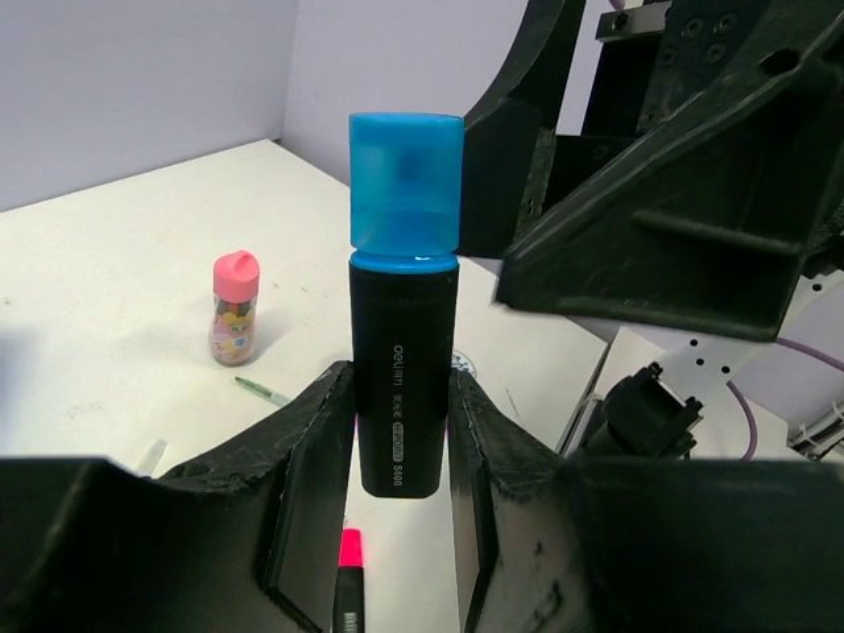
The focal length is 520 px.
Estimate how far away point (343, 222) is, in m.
0.82
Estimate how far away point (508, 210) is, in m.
0.18
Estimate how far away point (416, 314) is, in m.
0.12
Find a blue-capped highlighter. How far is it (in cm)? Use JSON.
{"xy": [405, 154], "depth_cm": 11.1}
